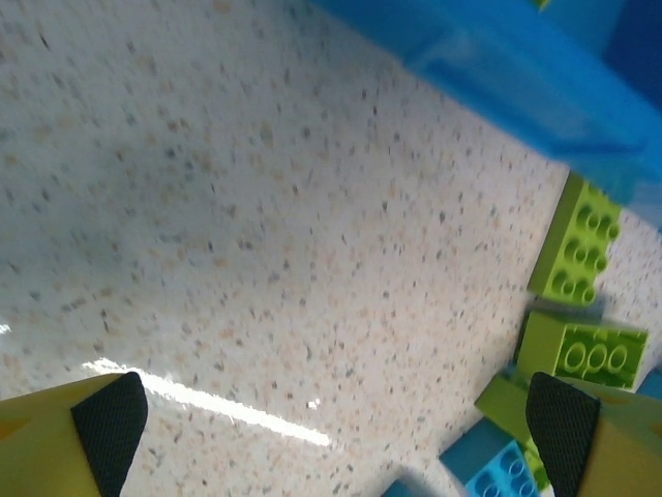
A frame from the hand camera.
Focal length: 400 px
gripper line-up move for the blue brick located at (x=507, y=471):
Right: 7.9 cm, down: 10.3 cm.
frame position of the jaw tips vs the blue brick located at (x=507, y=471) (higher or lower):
Higher.
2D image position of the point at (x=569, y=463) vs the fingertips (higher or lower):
Lower.
